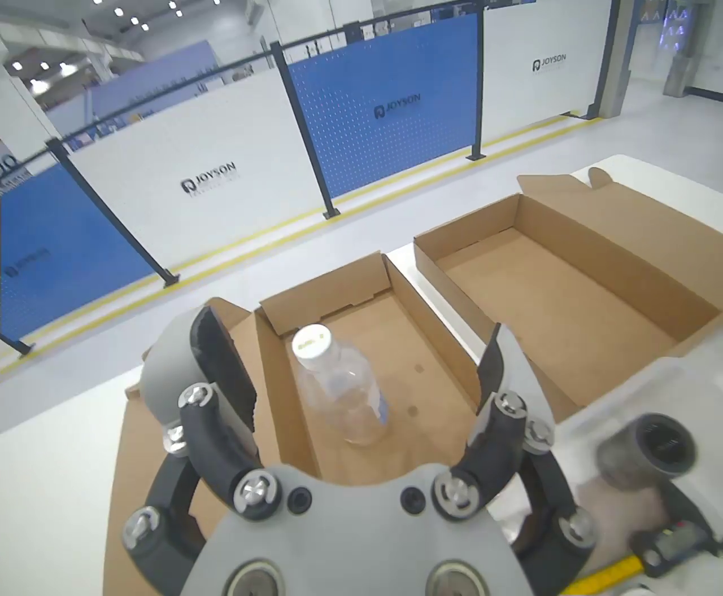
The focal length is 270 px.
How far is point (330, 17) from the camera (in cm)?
183.0
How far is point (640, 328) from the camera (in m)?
0.322
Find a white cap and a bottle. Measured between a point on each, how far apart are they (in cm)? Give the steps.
White cap: at (312, 342), depth ≈ 19.2 cm
Bottle: at (337, 381), depth ≈ 21.1 cm
Offset in the image plane ≈ 3.7 cm
Depth offset = 21.1 − 19.2 = 1.9 cm
Straight-line distance = √(offset in the image plane² + depth offset²) = √(3.7² + 1.9²) = 4.2 cm
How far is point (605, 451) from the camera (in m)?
0.235
